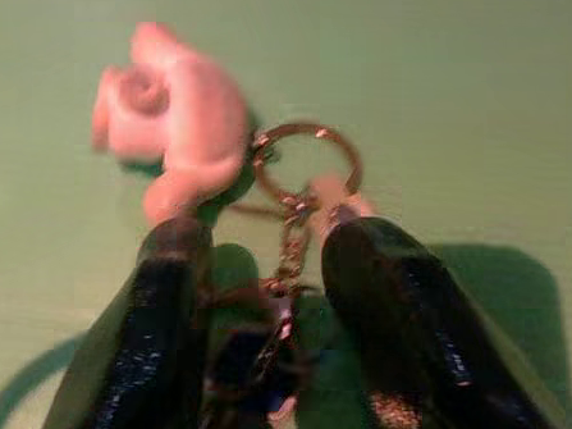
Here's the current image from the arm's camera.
Q1. Depth estimate for the point at (344, 186), please. Report lengths in cm.
A1. 13.2 centimetres.

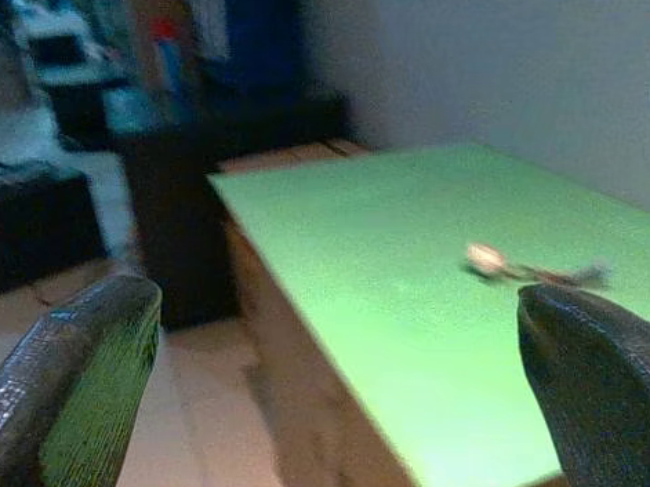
Q2. Depth estimate for the point at (584, 367), please. Report lengths in cm.
A2. 8.3 centimetres.

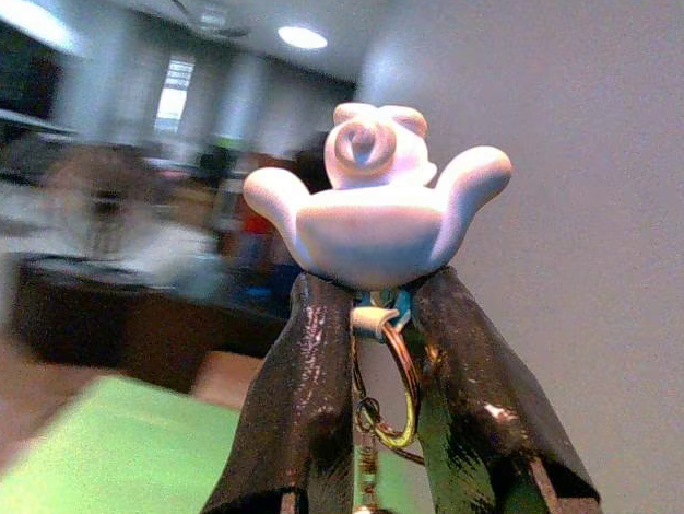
Q3. Depth estimate for the point at (407, 120), please. Report lengths in cm.
A3. 9.6 centimetres.

